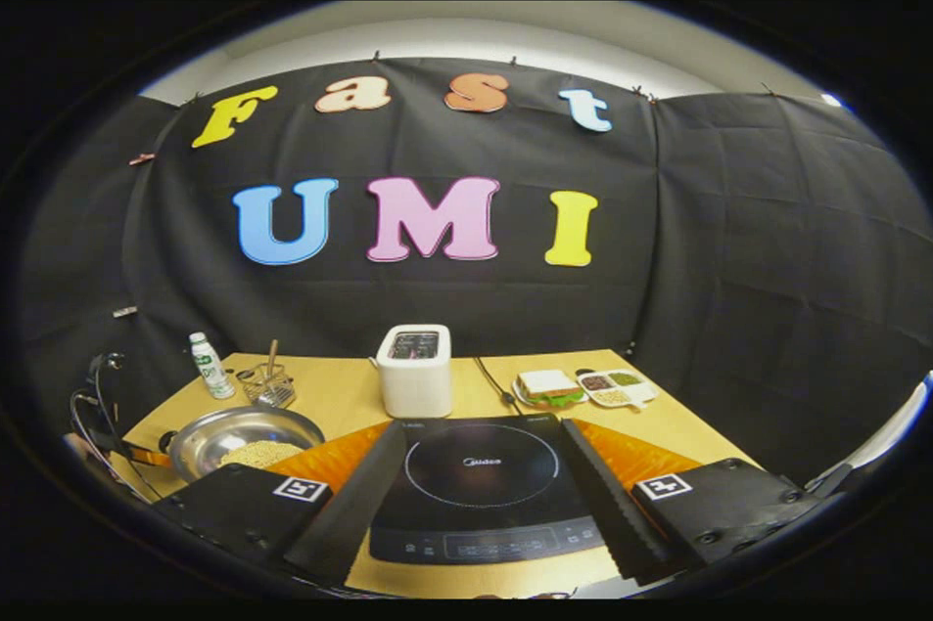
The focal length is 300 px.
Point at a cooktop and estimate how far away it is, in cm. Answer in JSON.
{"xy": [480, 486], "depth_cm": 30.6}
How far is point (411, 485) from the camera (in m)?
0.302
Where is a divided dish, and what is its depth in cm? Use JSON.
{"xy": [617, 388], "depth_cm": 59.8}
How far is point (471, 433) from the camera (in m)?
0.419
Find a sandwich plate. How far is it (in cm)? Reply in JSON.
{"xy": [548, 388], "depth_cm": 54.7}
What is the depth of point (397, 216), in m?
0.748
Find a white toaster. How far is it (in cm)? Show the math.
Position in the image: (414, 371)
Edge pixels: (378, 373), (451, 370)
Span in the image = √((451 − 378)² + (373 − 370)²) = 73 px
Physical span ≈ 11.9 cm
Distance from the camera = focal length × physical span ÷ span in the image = 300 × 11.9 ÷ 73 = 48.9 cm
